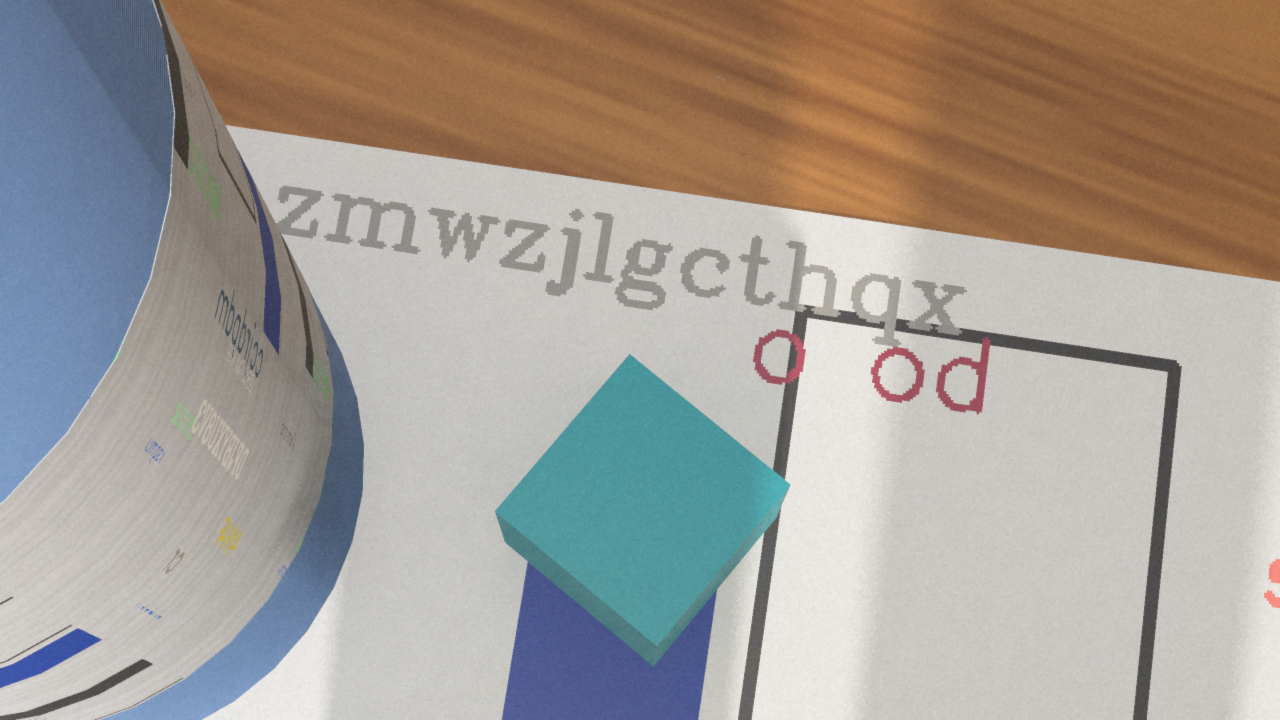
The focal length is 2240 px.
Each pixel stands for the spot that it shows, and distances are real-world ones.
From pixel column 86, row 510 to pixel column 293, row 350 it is six centimetres.
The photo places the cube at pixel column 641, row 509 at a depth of thirty-two centimetres.
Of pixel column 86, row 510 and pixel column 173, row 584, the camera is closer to pixel column 86, row 510.
